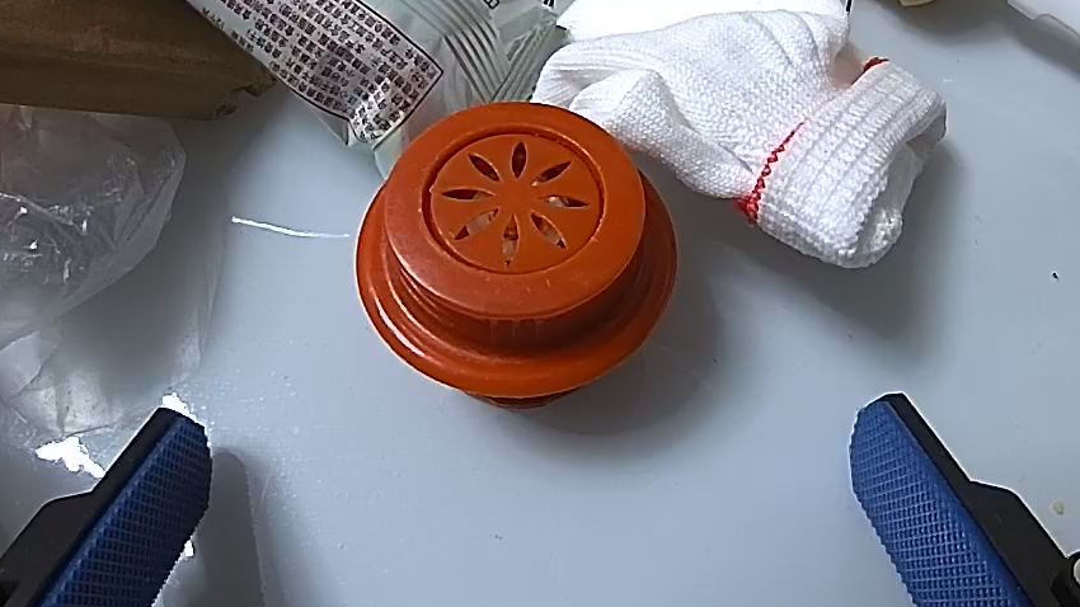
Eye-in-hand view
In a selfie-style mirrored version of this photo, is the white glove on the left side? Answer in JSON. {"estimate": "yes"}
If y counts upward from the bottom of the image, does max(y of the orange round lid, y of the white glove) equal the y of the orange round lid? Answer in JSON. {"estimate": "no"}
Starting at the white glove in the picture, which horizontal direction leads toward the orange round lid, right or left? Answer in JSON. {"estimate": "left"}
